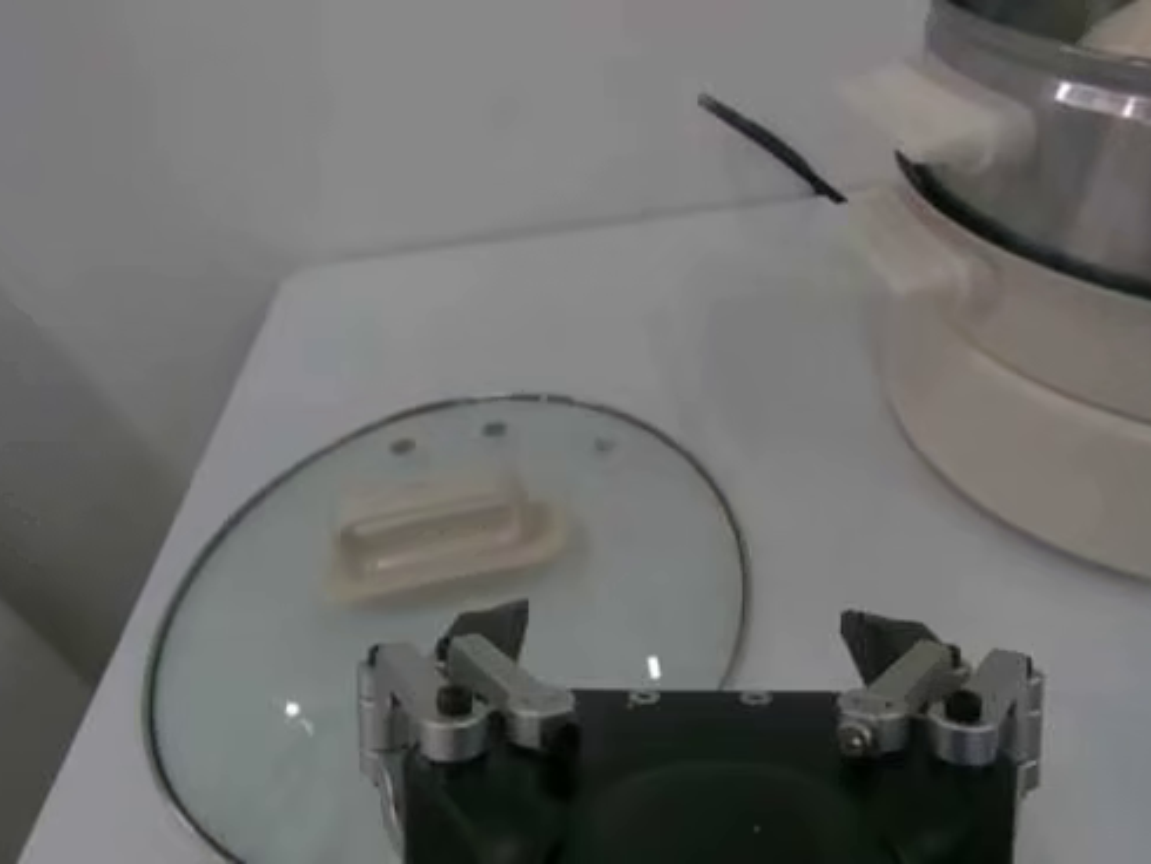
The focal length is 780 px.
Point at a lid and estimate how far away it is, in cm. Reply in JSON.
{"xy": [637, 592], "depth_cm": 35.8}
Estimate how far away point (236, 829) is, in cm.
28.7
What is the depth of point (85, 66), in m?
0.52
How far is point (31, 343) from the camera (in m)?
0.62
